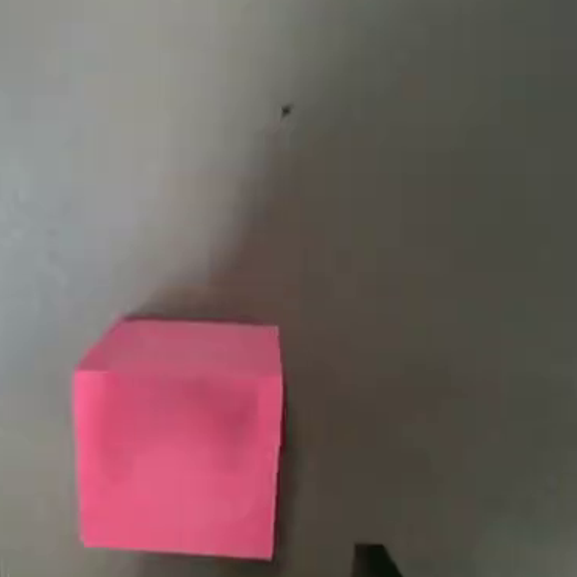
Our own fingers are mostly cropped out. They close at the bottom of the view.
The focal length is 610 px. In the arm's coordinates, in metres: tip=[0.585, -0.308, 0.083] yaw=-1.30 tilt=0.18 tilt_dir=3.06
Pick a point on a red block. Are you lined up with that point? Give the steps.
Red block: at (179, 437)
Where the gripper would land: (189, 506)
Gap right in the picture ≈ -0.003 m
Gap up in the picture ≈ 0.023 m
Picture right, in the arm's axes = (cos(yaw), sin(yaw)) = (cos(-1.30), sin(-1.30)) = (0.267, -0.964)
Picture up, in the arm's axes = (-sin(yaw), cos(yaw)) = (0.964, 0.267)
Move = gap right × picture right + gap up × picture up = -0.003 × (0.267, -0.964) + 0.023 × (0.964, 0.267) = (0.021, 0.009) m
New position = tip + move = (0.585, -0.308) + (0.021, 0.009) = (0.606, -0.299) m
Length of the move = √(0.021² + 0.009²) = 0.023 m
Lined up (within 0.02 m)? 0.023 ≥ 0.02, so no
